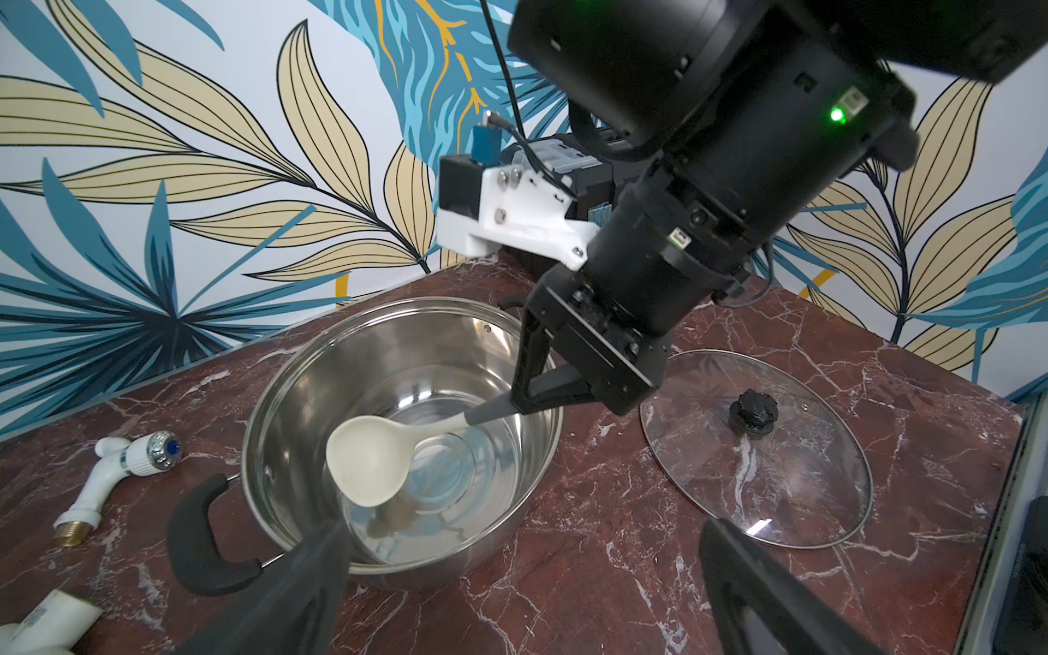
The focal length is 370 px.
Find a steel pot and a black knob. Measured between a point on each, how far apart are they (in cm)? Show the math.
Steel pot: pixel (420, 358), depth ≈ 43.2 cm
Black knob: pixel (755, 410), depth ≈ 40.3 cm
Offset across the image ≈ 37.9 cm
Depth offset = 43.2 − 40.3 = 2.9 cm
Distance = √(offset across the image² + depth offset²) = √(37.9² + 2.9²) = 38.0 cm
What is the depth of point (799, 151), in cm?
12.0
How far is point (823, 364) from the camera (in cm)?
51.8
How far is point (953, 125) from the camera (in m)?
0.469
